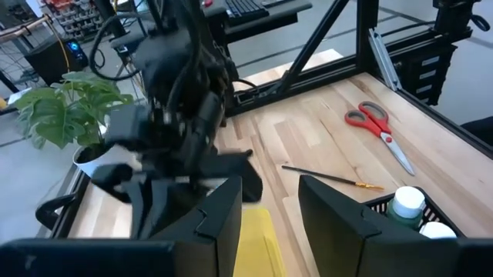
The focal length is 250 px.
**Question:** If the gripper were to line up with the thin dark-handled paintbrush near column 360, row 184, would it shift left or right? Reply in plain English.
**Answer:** The side of the gripper that the thin dark-handled paintbrush near column 360, row 184 is on is the right.

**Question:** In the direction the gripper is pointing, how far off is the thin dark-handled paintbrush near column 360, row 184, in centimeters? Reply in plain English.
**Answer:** To be level with the thin dark-handled paintbrush near column 360, row 184, the gripper must still advance 25.2 centimeters.

